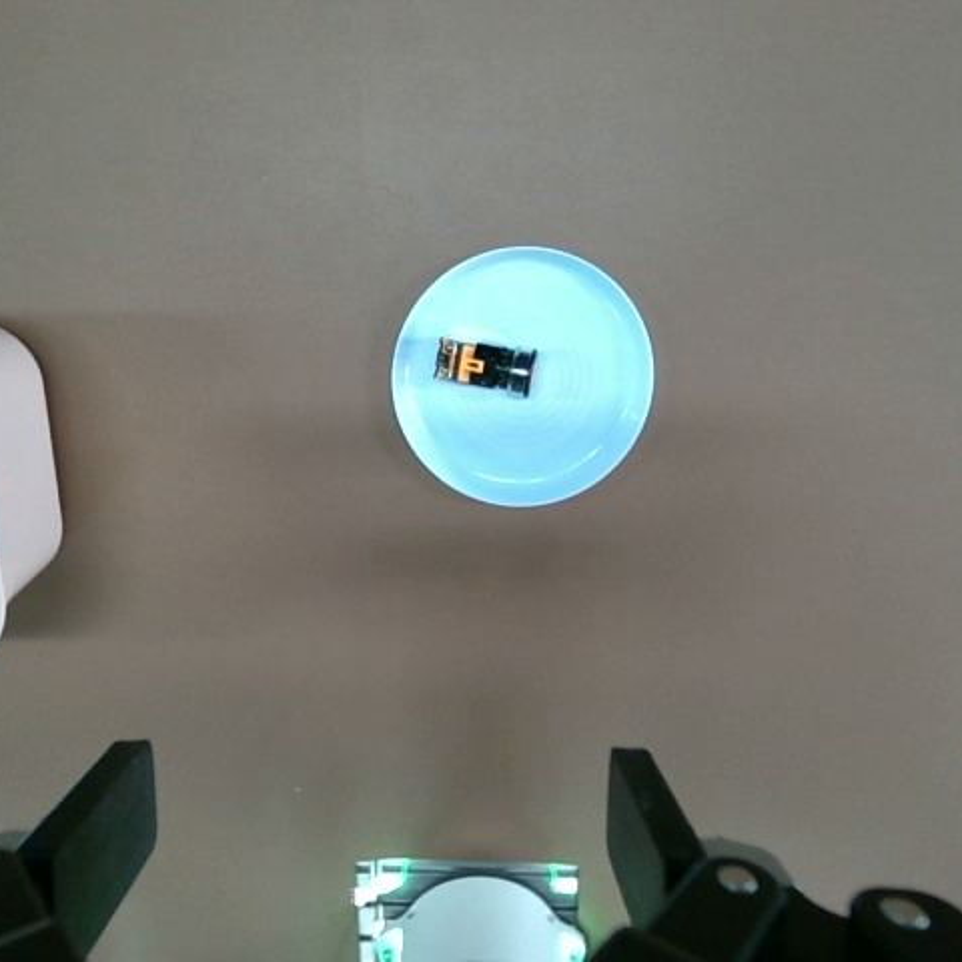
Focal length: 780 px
- lateral move to align with the blue plate at <518, 451>: 7.2 cm to the right.
- fingertip plane to the blue plate at <518, 451>: 41.5 cm.
- the blue plate at <518, 451> height off gripper centerline, wrist view: 3.6 cm up.
